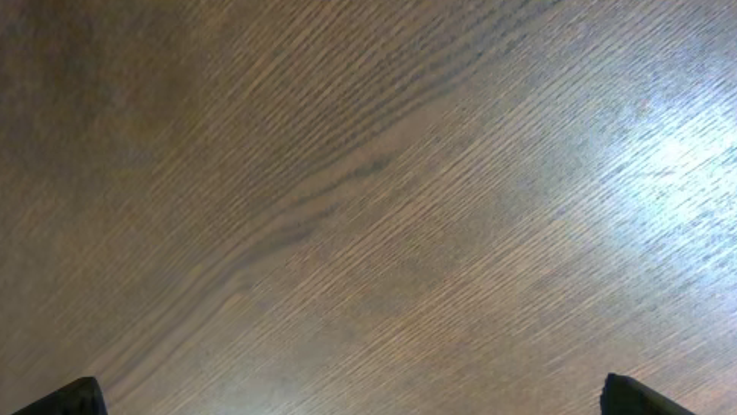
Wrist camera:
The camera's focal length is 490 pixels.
**Question:** camera to pixel (58, 414) longer than camera to pixel (0, 178)? Yes or no?
**Answer:** no

**Question:** Report the depth value at pixel (0, 271). Measure in mm.
**Answer:** 250 mm

**Question:** i need the depth for pixel (564, 126)
Measure in mm.
**Answer:** 224 mm

**Question:** How far away does pixel (676, 19) sit from the point where this was shot (mm)?
**Answer:** 208 mm

**Question:** Between pixel (312, 315) and pixel (354, 63), what's closest to the camera?
**Answer:** pixel (354, 63)

**Question:** how far apart pixel (58, 414) and pixel (354, 63)
Measure in mm.
**Answer:** 171 mm

